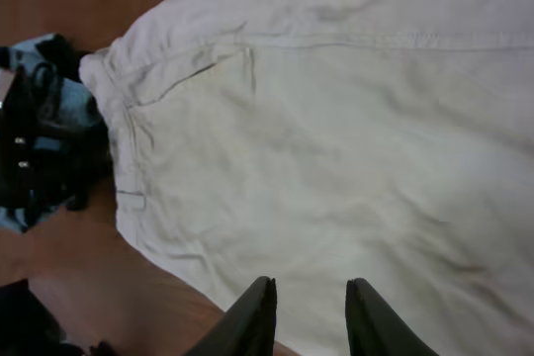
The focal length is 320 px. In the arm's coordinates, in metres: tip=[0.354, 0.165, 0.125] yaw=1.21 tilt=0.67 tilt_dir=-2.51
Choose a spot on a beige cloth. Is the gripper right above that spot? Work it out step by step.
Beige cloth: at (375, 139)
Where the gripper would land: (427, 216)
Gap right in the image ≈ -0.037 m
Gap up in the image ≈ 0.050 m
Image right, in the arm's axes = (cos(yaw), sin(yaw)) = (cos(1.21), sin(1.21)) = (0.353, 0.936)
Image up, in the arm's axes = (-sin(yaw), cos(yaw)) = (-0.936, 0.353)
Move = gap right * image right + gap up * image up = -0.037 * (0.353, 0.936) + 0.050 * (-0.936, 0.353) = (-0.060, -0.017) m
Goal = tip + move = (0.354, 0.165) + (-0.060, -0.017) = (0.294, 0.148) m
Distance to move = sqrt((-0.060)^2 + (-0.017)^2) = 0.062 m
Lined up (within 0.02 m)? 0.062 >= 0.02, so no
